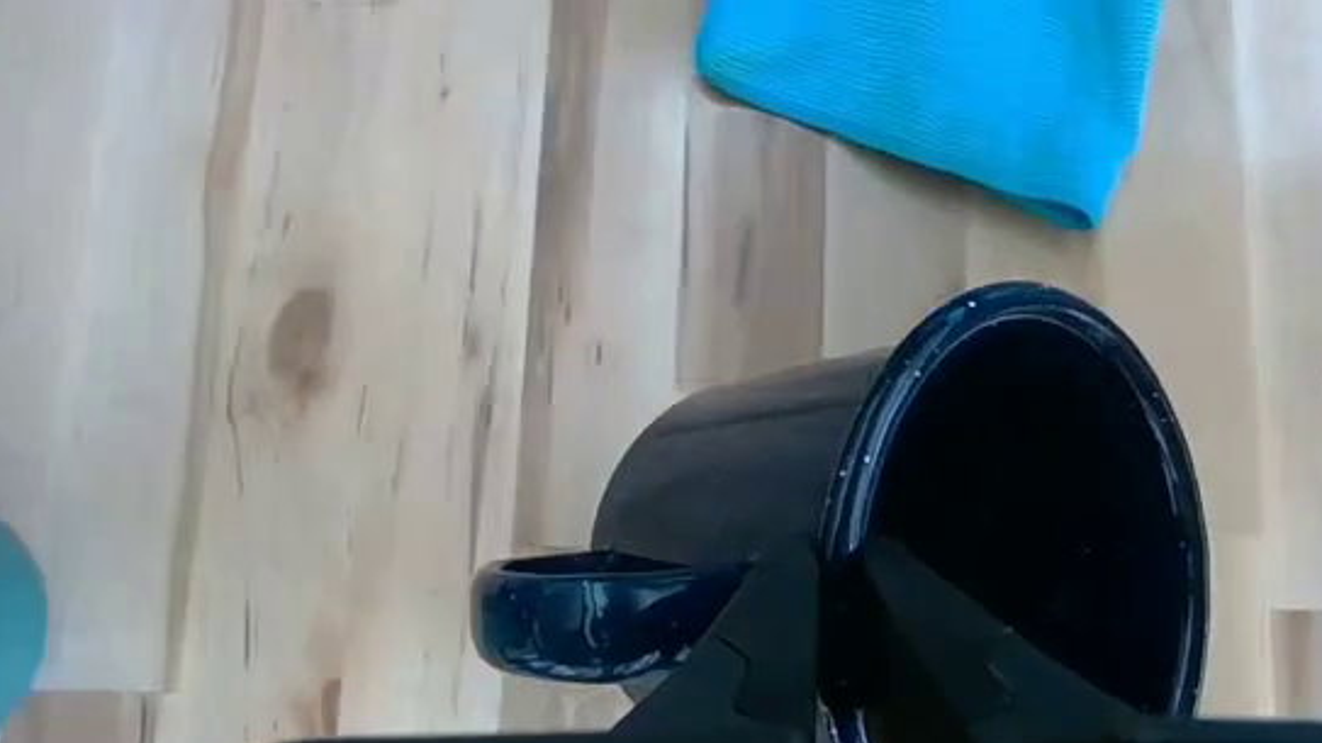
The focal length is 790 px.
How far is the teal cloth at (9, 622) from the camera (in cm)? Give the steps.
Physical size ≈ 5.0 cm
Endpoints: (9, 529), (9, 714)
Size in pixels = 714 - 529 = 185 px
Distance from the camera = focal length · physical size / size in pixels = 790 · 5.0 / 185 = 21.4 cm
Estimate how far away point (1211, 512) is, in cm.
24.0
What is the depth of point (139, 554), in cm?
22.1
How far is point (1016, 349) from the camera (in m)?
0.138
